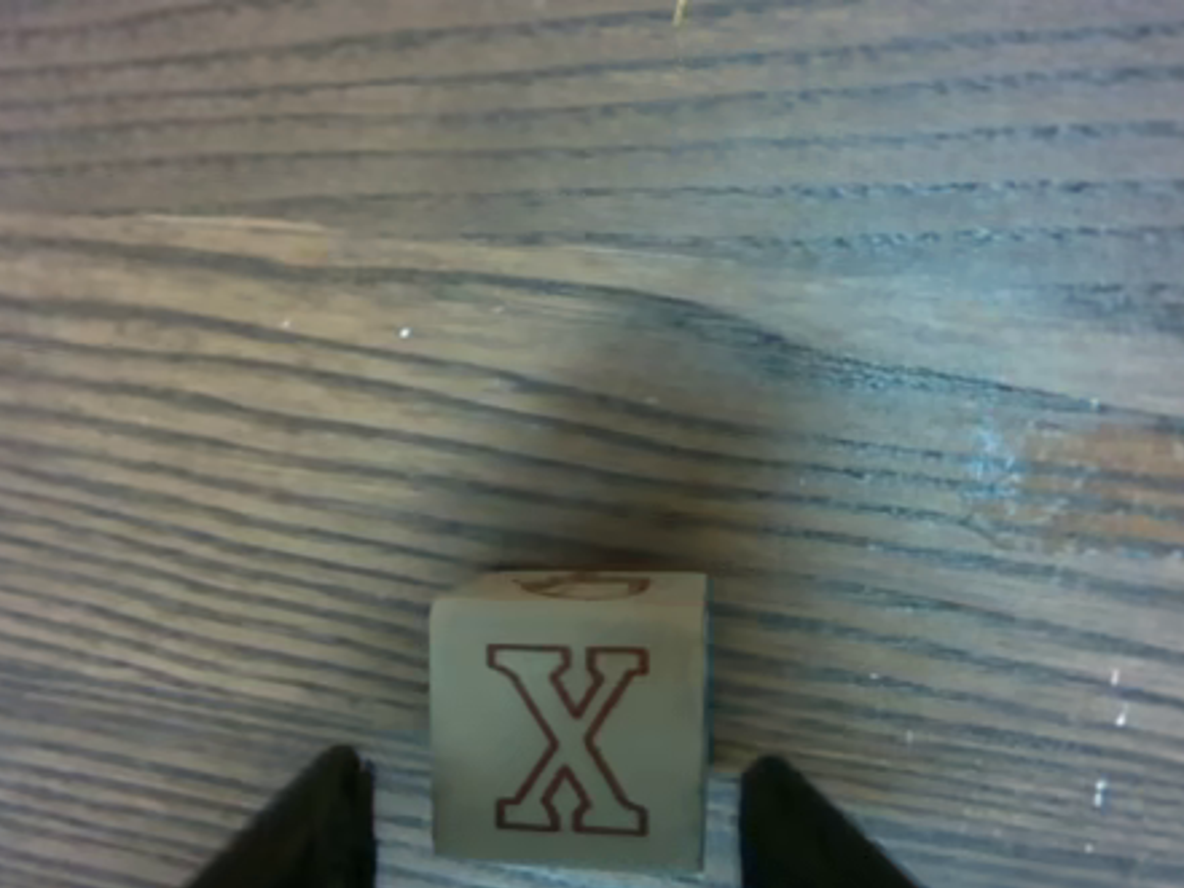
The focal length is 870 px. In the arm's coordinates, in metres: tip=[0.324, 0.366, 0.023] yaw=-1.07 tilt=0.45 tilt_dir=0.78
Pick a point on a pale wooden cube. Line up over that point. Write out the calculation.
Pale wooden cube: at (570, 653)
Where the gripper would land: (575, 798)
Error right in the picture: about 0.000 m
Error up in the picture: about 0.017 m
Picture right, in the arm's axes = (cos(yaw), sin(yaw)) = (cos(-1.07), sin(-1.07)) = (0.480, -0.877)
Picture up, in the arm's axes = (-sin(yaw), cos(yaw)) = (0.877, 0.480)
Move = error right * picture right + error up * picture up = 0.000 * (0.480, -0.877) + 0.017 * (0.877, 0.480) = (0.015, 0.008) m
Goal = tip + move = (0.324, 0.366) + (0.015, 0.008) = (0.339, 0.374) m
Distance to move = sqrt(0.015^2 + 0.008^2) = 0.017 m
Lined up already (within 0.02 m)? 0.017 < 0.02, so yes
